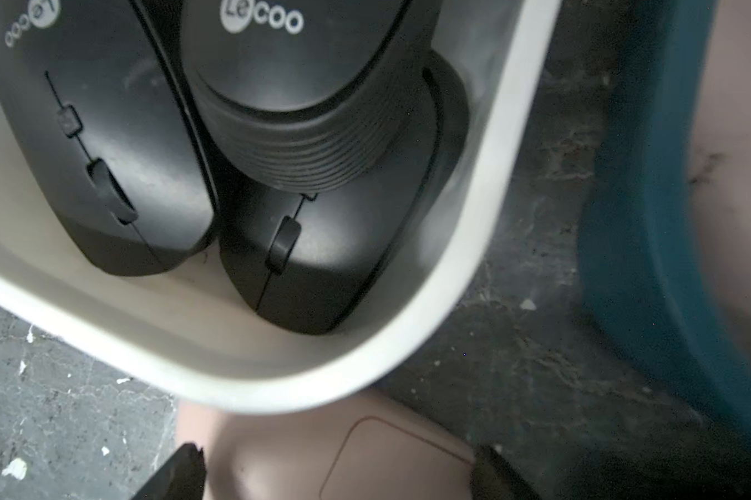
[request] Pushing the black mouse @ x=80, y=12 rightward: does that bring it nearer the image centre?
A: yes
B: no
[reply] A
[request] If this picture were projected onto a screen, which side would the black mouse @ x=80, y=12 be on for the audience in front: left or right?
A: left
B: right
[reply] A
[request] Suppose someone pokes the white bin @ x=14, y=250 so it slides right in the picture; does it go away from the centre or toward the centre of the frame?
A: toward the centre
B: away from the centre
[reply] A
